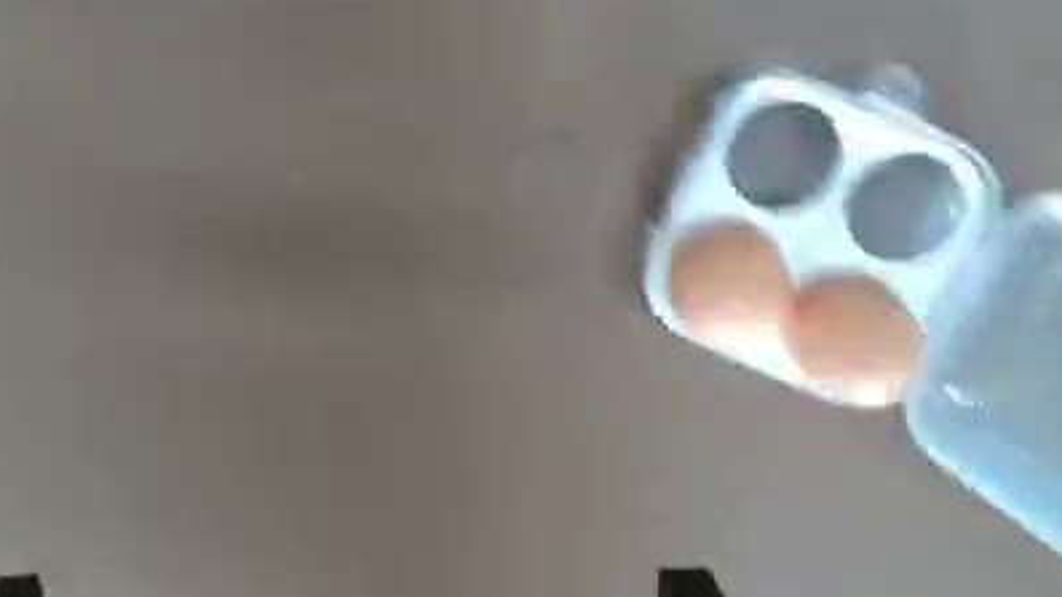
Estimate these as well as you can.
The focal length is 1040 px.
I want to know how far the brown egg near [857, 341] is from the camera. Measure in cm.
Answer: 36.3
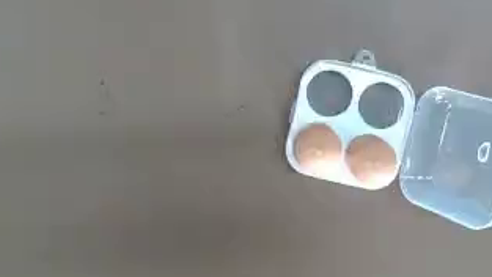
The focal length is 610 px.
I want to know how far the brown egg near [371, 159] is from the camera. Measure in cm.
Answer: 52.5
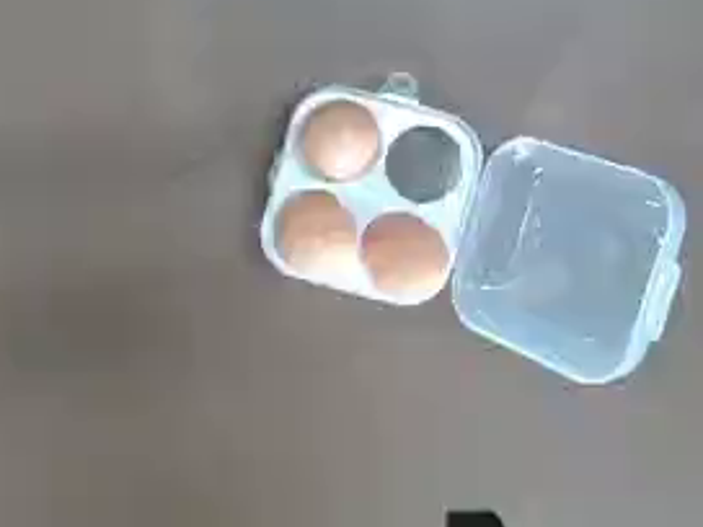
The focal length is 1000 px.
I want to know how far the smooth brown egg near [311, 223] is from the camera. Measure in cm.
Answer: 51.7
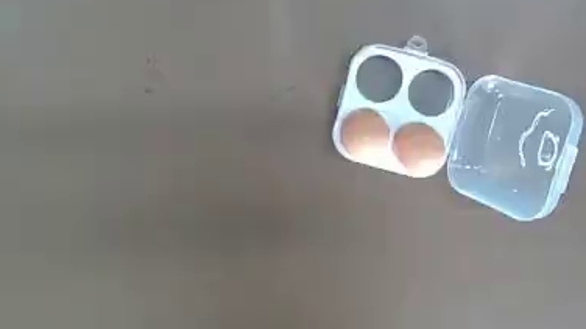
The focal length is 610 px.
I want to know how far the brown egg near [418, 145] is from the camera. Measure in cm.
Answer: 51.4
